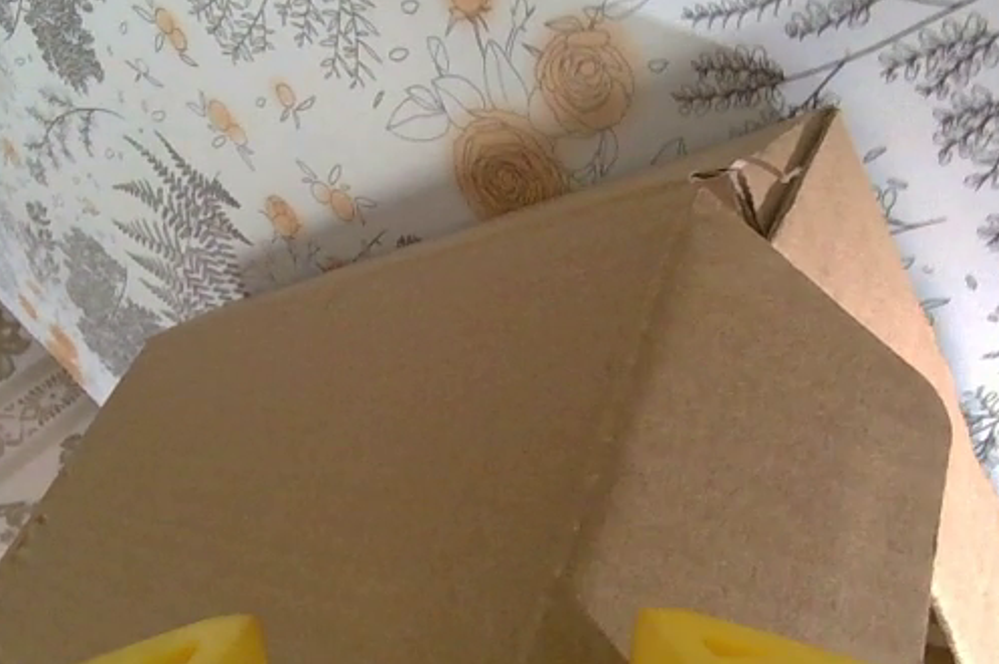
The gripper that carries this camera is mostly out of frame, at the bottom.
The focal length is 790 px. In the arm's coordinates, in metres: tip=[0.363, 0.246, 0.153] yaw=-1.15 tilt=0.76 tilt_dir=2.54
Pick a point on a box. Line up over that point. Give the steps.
Box: at (452, 429)
Spot straight below the gripper: (554, 516)
Offset right in the image ≈ -0.027 m
Offset up in the image ≈ -0.016 m, after correcting for the viewing angle (in raw pixels, the point is above the landing spot)
Image right, in the arm's axes = (cos(yaw), sin(yaw)) = (cos(-1.15), sin(-1.15)) = (0.408, -0.913)
Image up, in the arm's axes = (-sin(yaw), cos(yaw)) = (0.913, 0.408)
Move = offset right * image right + offset up * image up = -0.027 * (0.408, -0.913) + (-0.016) * (0.913, 0.408) = (-0.026, 0.018) m
New position = tip + move = (0.363, 0.246) + (-0.026, 0.018) = (0.337, 0.264) m
Distance to move = sqrt((-0.026)^2 + 0.018^2) = 0.032 m
Lined up already (within 0.02 m)? 0.032 >= 0.02, so no
